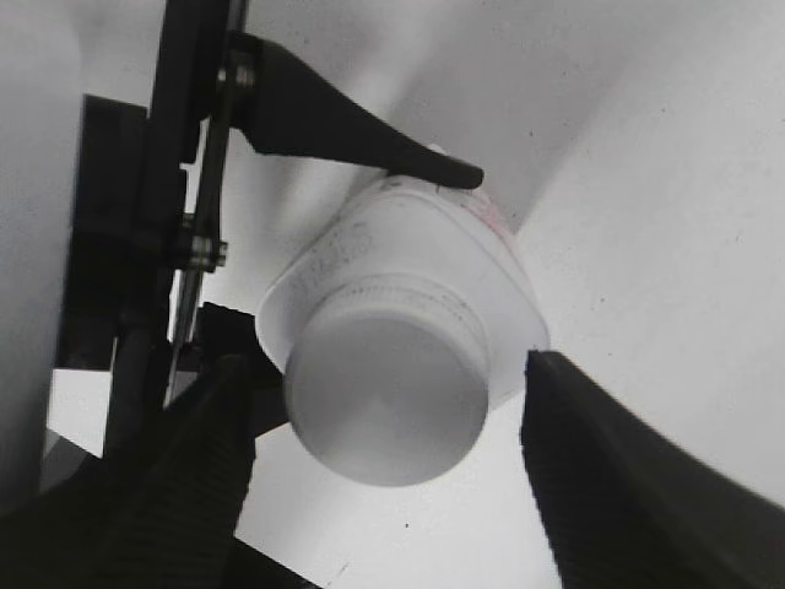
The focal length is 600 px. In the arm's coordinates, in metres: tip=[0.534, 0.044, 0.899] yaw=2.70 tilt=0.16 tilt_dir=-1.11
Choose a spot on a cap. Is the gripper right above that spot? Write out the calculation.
Cap: at (386, 393)
Spot straight below the gripper: (389, 398)
Error right in the image ≈ 0.000 m
Error up in the image ≈ 0.003 m
Image right, in the arm's axes = (cos(yaw), sin(yaw)) = (cos(2.70), sin(2.70)) = (-0.904, 0.427)
Image up, in the arm's axes = (-sin(yaw), cos(yaw)) = (-0.427, -0.904)
Move = error right × image right + error up × image up = 0.000 × (-0.904, 0.427) + 0.003 × (-0.427, -0.904) = (-0.001, -0.003) m
Goal = tip + move = (0.534, 0.044) + (-0.001, -0.003) = (0.533, 0.041) m
Length of the move = √((-0.001)² + (-0.003)²) = 0.003 m
Lined up (within 0.02 m)? 0.003 < 0.02, so yes
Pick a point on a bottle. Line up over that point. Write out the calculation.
Bottle: at (406, 247)
Spot straight below the gripper: (389, 398)
Error right in the image ≈ 0.001 m
Error up in the image ≈ 0.025 m
Image right, in the arm's axes = (cos(yaw), sin(yaw)) = (cos(2.70), sin(2.70)) = (-0.904, 0.427)
Image up, in the arm's axes = (-sin(yaw), cos(yaw)) = (-0.427, -0.904)
Move = error right × image right + error up × image up = 0.001 × (-0.904, 0.427) + 0.025 × (-0.427, -0.904) = (-0.012, -0.022) m
Goal = tip + move = (0.534, 0.044) + (-0.012, -0.022) = (0.522, 0.022) m
Length of the move = √((-0.012)² + (-0.022)²) = 0.025 m
Lined up before moving (within 0.02 m)? 0.025 ≥ 0.02, so no
